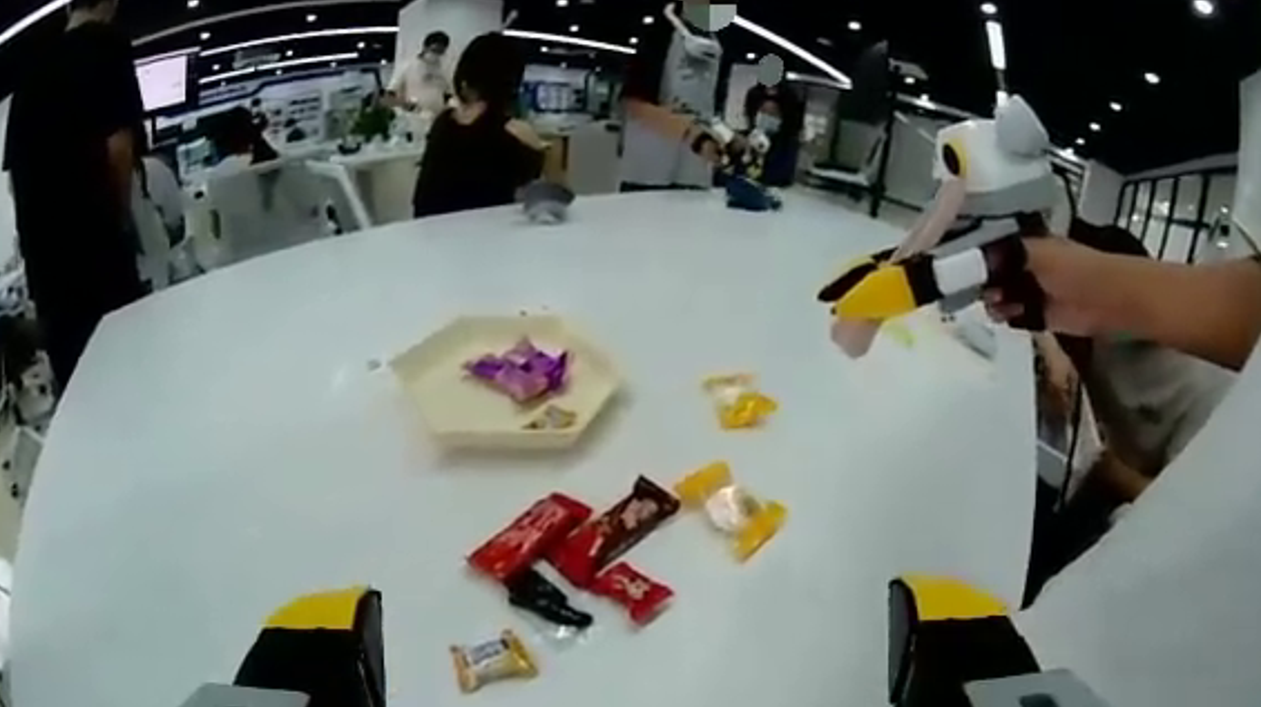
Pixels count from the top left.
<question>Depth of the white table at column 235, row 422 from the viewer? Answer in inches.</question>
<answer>13.1</answer>
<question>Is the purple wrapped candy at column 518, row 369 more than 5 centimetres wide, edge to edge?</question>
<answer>Yes</answer>
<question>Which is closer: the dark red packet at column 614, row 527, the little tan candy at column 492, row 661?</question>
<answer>little tan candy</answer>
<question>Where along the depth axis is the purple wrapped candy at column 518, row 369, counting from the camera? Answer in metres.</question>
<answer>0.433</answer>
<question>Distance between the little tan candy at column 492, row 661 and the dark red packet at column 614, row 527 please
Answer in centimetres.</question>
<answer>11.7</answer>
